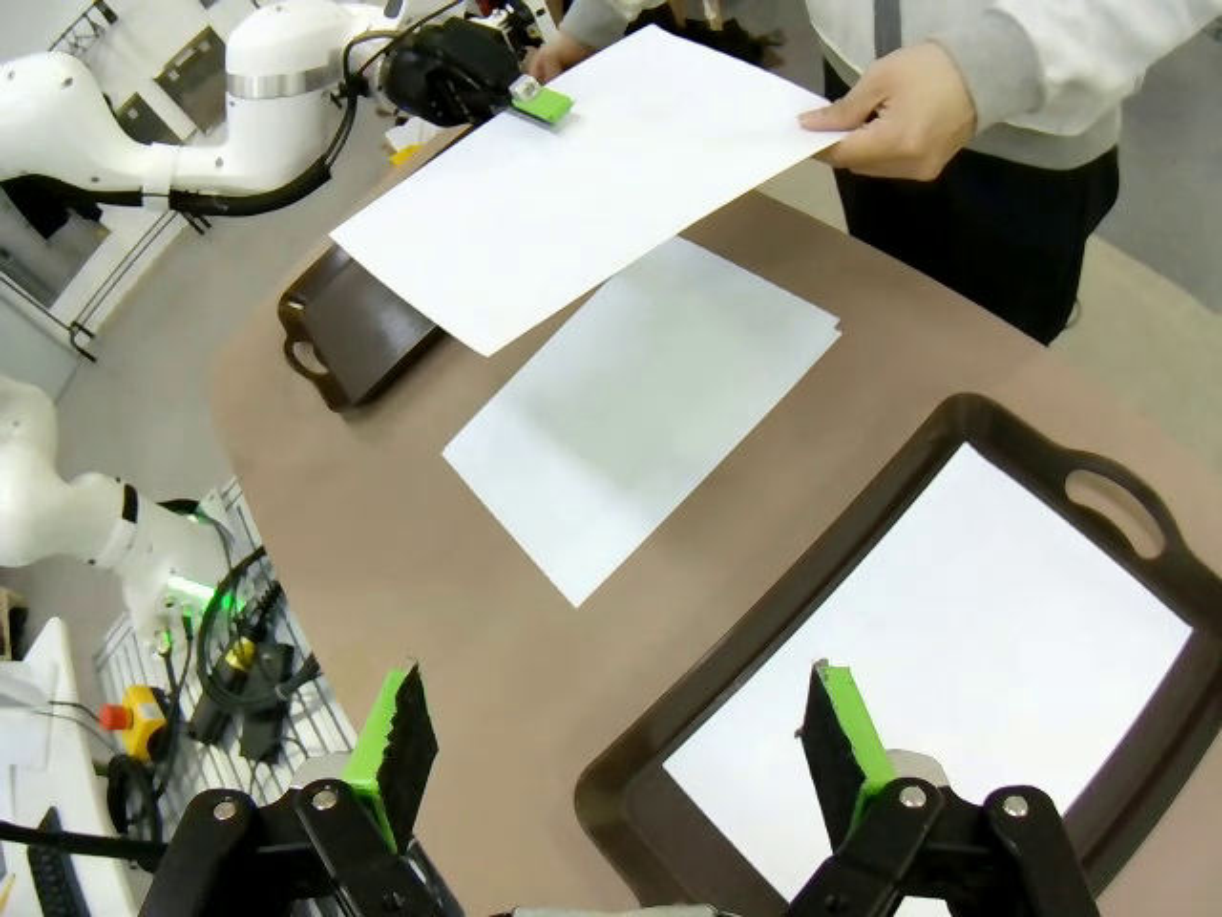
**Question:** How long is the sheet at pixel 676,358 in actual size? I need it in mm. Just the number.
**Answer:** 299

